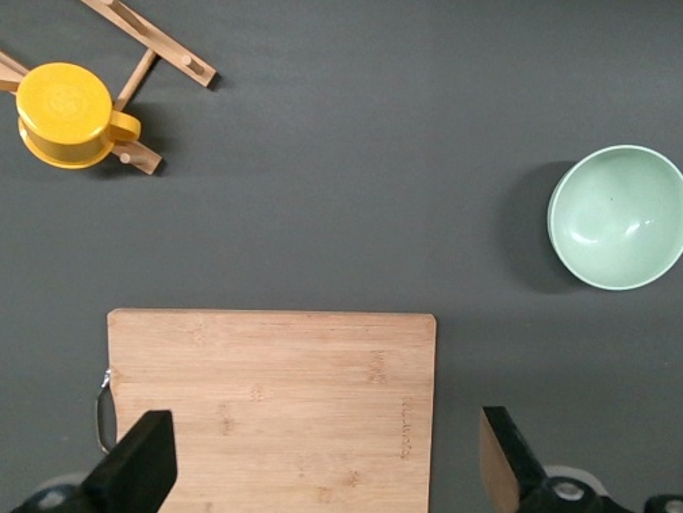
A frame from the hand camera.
* **foreground pick, the surface at (x=88, y=96) vs the surface at (x=382, y=138):** the surface at (x=88, y=96)
* **measured depth of the surface at (x=375, y=182):** 522 mm
* **measured depth of the board at (x=271, y=417):** 547 mm
* **depth at the surface at (x=632, y=336):** 541 mm
* **depth at the surface at (x=25, y=352):** 552 mm
* **the surface at (x=459, y=195) depth:** 522 mm
* **range the surface at (x=375, y=182) to the board at (x=271, y=417):** 264 mm
